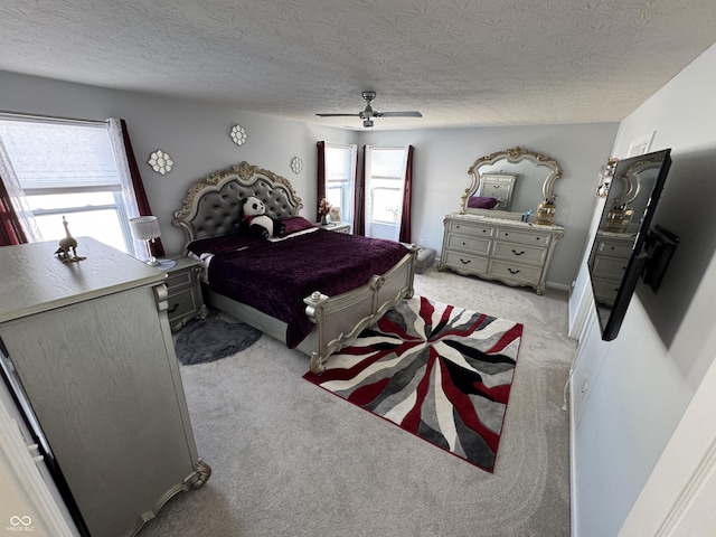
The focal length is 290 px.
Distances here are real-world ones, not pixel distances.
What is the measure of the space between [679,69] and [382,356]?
2.74 meters

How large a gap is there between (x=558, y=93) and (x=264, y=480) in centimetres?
339

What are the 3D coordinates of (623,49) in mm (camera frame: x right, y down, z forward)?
(1278, -1052, 1400)

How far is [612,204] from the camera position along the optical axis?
1.71 meters

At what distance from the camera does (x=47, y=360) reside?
1002mm

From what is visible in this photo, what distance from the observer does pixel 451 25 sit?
1.21 meters

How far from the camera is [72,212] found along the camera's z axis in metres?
2.61

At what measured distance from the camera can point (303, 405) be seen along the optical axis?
2.18m

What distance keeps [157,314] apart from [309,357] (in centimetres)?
158

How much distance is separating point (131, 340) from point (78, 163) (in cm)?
240

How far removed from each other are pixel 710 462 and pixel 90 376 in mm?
1775

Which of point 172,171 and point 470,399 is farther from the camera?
point 172,171

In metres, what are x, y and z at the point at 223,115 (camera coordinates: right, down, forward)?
(-1.64, -1.86, 3.54)

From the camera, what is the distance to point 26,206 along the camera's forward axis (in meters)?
2.27

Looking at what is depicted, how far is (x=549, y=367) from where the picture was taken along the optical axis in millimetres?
2652

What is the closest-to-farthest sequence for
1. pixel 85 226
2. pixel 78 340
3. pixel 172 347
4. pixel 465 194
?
1. pixel 78 340
2. pixel 172 347
3. pixel 85 226
4. pixel 465 194

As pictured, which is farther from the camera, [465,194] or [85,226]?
[465,194]

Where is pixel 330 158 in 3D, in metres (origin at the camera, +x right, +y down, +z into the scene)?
(-0.50, -2.02, 5.34)

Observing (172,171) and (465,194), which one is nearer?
(172,171)

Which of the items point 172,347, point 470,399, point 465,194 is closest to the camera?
point 172,347

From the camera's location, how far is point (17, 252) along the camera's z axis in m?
1.40

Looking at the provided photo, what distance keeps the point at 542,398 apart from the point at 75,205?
432 centimetres

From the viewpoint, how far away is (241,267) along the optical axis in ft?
9.35
